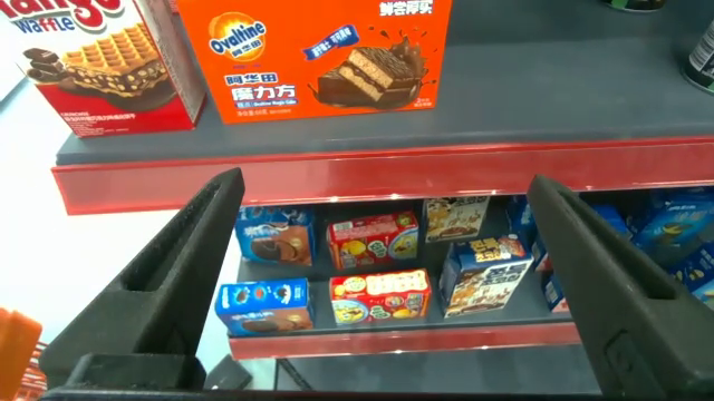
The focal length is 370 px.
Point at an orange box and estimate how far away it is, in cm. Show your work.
Position in the image: (310, 57)
Edge pixels: (200, 61), (441, 61)
Size in pixels = 441 − 200 = 241 px
Actual size ≈ 16.3 cm
Depth = focal length × actual size ÷ size in pixels = 370 × 16.3 ÷ 241 = 25.0 cm
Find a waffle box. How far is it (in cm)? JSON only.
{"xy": [103, 57], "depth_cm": 23.4}
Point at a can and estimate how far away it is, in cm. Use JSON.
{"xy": [695, 62], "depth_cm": 31.5}
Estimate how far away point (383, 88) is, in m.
0.271
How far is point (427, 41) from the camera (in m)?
0.246
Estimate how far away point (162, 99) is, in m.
0.260
